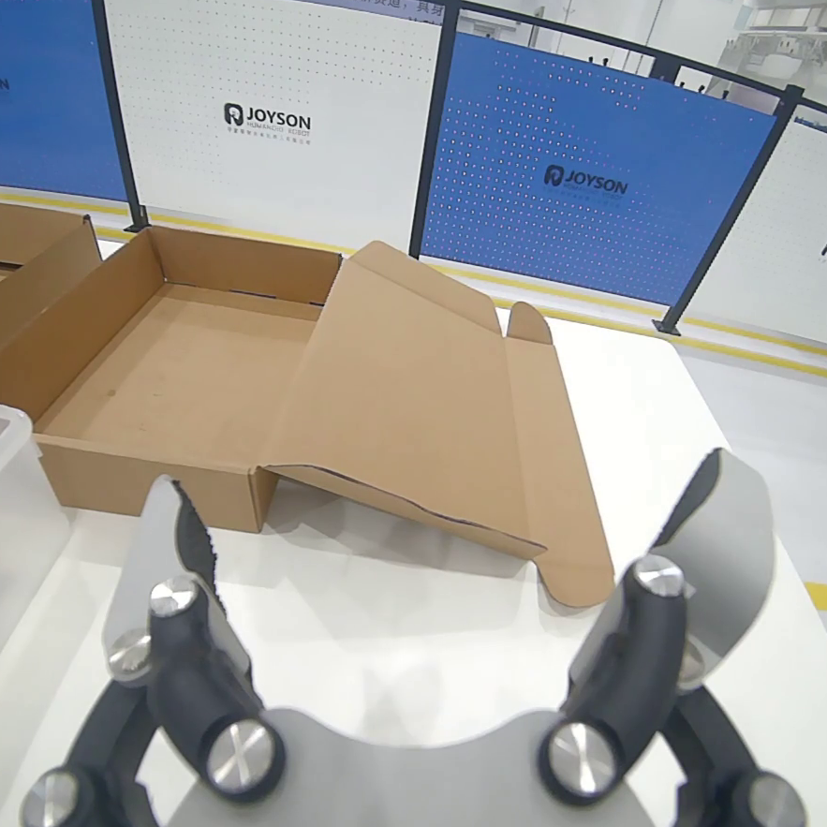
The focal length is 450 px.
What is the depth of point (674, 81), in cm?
185.7
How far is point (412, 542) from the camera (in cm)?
33.0
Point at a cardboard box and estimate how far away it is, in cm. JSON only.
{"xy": [199, 360], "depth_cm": 42.7}
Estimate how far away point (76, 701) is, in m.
0.230
